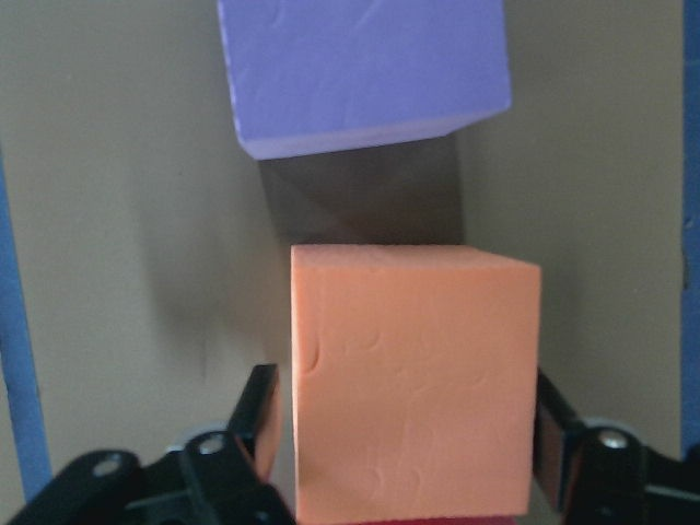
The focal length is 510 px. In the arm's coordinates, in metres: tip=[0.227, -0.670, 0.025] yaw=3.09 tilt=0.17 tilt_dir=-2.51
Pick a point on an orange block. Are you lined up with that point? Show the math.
Orange block: at (417, 384)
Where the gripper would land: (395, 384)
Error right in the picture: about -0.002 m
Error up in the picture: about 0.013 m
Picture right, in the arm's axes = (cos(yaw), sin(yaw)) = (cos(3.09), sin(3.09)) = (-0.999, 0.052)
Picture up, in the arm's axes = (-sin(yaw), cos(yaw)) = (-0.052, -0.999)
Move = error right * picture right + error up * picture up = -0.002 * (-0.999, 0.052) + 0.013 * (-0.052, -0.999) = (0.001, -0.013) m
Target = tip + move = (0.227, -0.670) + (0.001, -0.013) = (0.228, -0.683) m
Length of the move = sqrt(0.001^2 + (-0.013)^2) = 0.013 m
Lined up (within 0.02 m)? 0.013 < 0.02, so yes
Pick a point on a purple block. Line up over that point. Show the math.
Purple block: at (361, 70)
Where the gripper would land: (395, 384)
Error right in the picture: about -0.013 m
Error up in the picture: about 0.083 m
Picture right, in the arm's axes = (cos(yaw), sin(yaw)) = (cos(3.09), sin(3.09)) = (-0.999, 0.052)
Picture up, in the arm's axes = (-sin(yaw), cos(yaw)) = (-0.052, -0.999)
Move = error right * picture right + error up * picture up = -0.013 * (-0.999, 0.052) + 0.083 * (-0.052, -0.999) = (0.009, -0.084) m
Target = tip + move = (0.227, -0.670) + (0.009, -0.084) = (0.236, -0.754) m
Length of the move = sqrt(0.009^2 + (-0.084)^2) = 0.084 m
Already lined up (within 0.02 m)? 0.084 >= 0.02, so no
